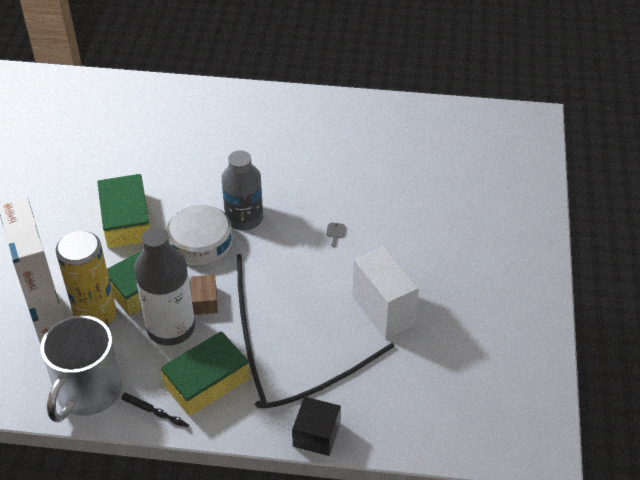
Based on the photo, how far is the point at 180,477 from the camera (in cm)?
190.0

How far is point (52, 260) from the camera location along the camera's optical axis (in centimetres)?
138.5

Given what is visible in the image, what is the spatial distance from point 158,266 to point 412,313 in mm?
318

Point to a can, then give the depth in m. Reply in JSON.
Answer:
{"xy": [86, 276], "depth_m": 1.228}

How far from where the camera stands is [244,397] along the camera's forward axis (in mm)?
1242

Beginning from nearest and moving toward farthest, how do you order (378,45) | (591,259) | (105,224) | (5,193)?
(105,224)
(5,193)
(591,259)
(378,45)

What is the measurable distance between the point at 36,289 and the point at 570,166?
155.7 cm

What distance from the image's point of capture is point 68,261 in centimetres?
121.0

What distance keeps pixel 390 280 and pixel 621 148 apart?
1398 millimetres

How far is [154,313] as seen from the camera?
49.10 inches

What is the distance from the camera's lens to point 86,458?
75.84 inches

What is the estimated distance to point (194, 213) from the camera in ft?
4.575

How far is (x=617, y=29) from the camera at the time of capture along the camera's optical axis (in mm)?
2795

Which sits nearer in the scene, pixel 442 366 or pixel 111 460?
pixel 442 366

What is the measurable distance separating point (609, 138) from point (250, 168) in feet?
4.583

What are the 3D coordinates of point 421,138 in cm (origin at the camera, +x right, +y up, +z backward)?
(15.0, 15.0, -154.5)

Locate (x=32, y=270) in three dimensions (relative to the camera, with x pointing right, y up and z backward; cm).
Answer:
(-32.4, -3.4, -117.8)

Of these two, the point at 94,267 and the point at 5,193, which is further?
the point at 5,193
